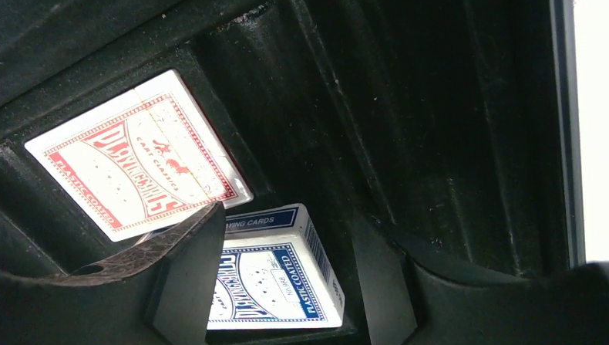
Q: depth of the surface at (x=97, y=132) relative to the surface at (x=152, y=273), how much more
(Unit: cm) Leave out the unit.
A: 7.0
Q: depth of the surface at (x=338, y=287) relative to the surface at (x=465, y=191), how much more
(Unit: cm) Leave out the unit.
A: 3.3
Q: depth of the surface at (x=282, y=259) relative to the surface at (x=15, y=21), how much more
(Unit: cm) Leave out the unit.
A: 5.5
Q: I'd like the distance from the camera to the surface at (x=363, y=79). (Unit: cm) Leave out the unit.
A: 11.8
Q: How far do you reckon the surface at (x=465, y=191) is from the surface at (x=97, y=132) in cm? Leave out the unit.
A: 15.7
Q: Please determine how far apart the surface at (x=152, y=273) and the surface at (x=363, y=79) are. (Unit: cm) Leave out the unit.
A: 9.0
